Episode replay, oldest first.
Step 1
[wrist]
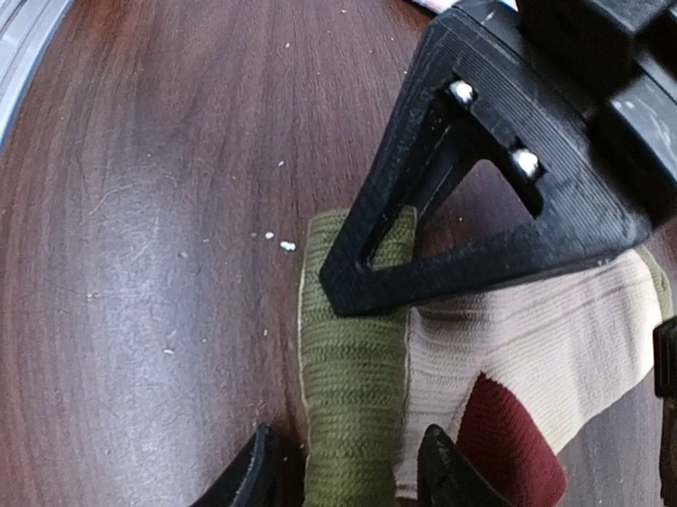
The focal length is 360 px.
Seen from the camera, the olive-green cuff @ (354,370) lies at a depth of 8.8 cm.
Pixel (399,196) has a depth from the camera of 8.7 cm.
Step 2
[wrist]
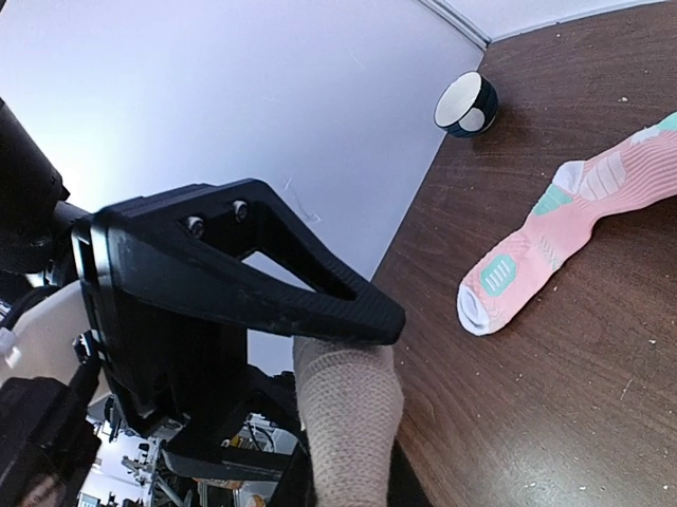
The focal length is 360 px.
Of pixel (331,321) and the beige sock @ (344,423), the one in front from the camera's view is the beige sock @ (344,423).
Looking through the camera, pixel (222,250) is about 11.5 cm away.
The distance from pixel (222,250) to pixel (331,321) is 4.8 cm.
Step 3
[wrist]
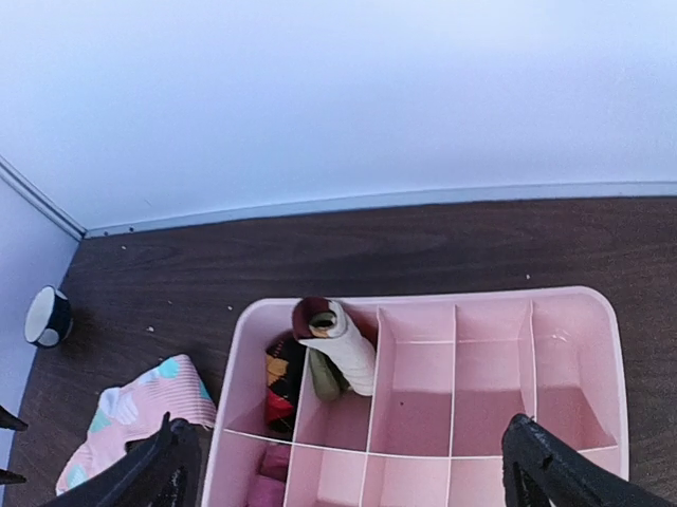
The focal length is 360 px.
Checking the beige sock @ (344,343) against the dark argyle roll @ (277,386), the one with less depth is the beige sock.
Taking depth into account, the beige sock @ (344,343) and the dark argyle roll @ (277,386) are 9.4 cm apart.
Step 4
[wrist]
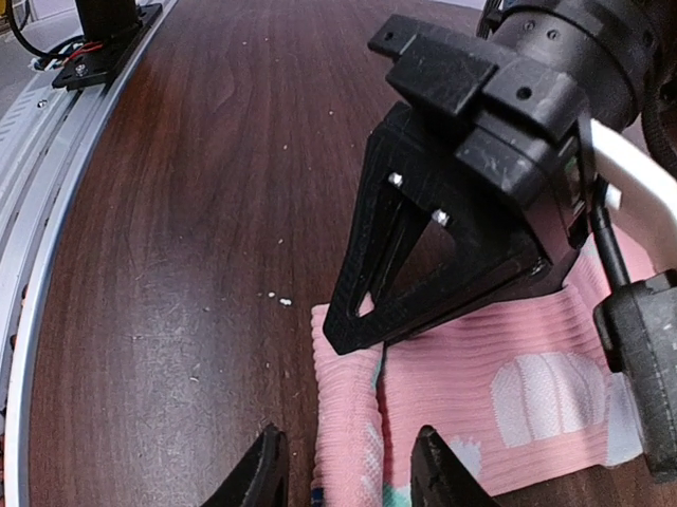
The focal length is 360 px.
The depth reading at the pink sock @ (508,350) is 14.4 cm.
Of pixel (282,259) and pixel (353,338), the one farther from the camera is pixel (282,259).
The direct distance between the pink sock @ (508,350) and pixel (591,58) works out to 12.1 cm.
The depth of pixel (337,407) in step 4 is 11.6 cm.
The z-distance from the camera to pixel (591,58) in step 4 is 7.5 cm.
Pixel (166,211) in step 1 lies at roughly 11.2 cm from the camera.
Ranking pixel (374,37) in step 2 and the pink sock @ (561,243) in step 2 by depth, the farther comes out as pixel (374,37) in step 2.
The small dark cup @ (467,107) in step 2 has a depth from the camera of 48.4 cm.
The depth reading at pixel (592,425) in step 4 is 12.1 cm.
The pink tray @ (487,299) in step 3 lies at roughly 24.7 cm from the camera.
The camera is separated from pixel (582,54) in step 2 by 37.5 cm.
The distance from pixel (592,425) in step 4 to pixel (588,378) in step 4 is 2.2 cm.
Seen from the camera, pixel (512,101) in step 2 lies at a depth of 49.0 cm.
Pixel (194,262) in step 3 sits 48.6 cm from the camera.
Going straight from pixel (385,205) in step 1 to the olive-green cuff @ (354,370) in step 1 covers 4.2 cm.
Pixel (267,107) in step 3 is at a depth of 36.2 cm.
